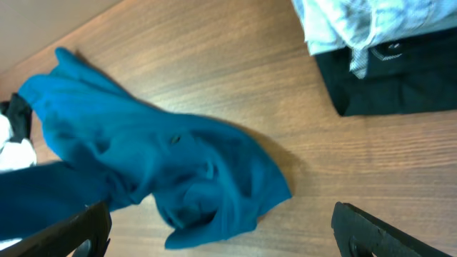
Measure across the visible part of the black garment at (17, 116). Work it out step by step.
True size ≈ 11.6 cm
Edges: (11, 97), (25, 138)
Size in pixels = √((25 - 11)² + (138 - 97)²) = 43 px
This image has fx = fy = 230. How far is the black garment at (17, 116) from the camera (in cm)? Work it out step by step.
Distance from the camera = focal length × true size / size in pixels = 230 × 11.6 / 43 = 62.0 cm
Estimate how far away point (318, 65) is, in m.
0.272
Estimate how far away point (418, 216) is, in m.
0.221
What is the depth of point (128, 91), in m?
0.435
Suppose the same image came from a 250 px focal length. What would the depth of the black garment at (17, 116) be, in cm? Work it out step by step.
Distance from the camera = focal length × true size / size in pixels = 250 × 11.6 / 43 = 67.4 cm
